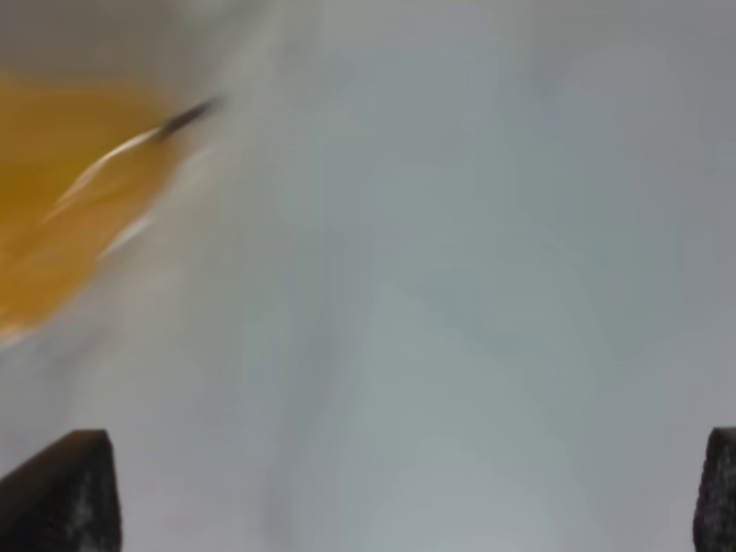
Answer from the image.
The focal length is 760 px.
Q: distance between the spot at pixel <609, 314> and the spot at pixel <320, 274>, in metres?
Just about 0.094 m.

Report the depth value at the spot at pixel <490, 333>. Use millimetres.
Close to 247 mm.

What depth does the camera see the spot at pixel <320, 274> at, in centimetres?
25.9 cm or so.

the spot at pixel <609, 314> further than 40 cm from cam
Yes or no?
No.

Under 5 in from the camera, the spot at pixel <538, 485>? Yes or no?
No.

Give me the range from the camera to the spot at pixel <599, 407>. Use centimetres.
Maybe 24.3 cm.

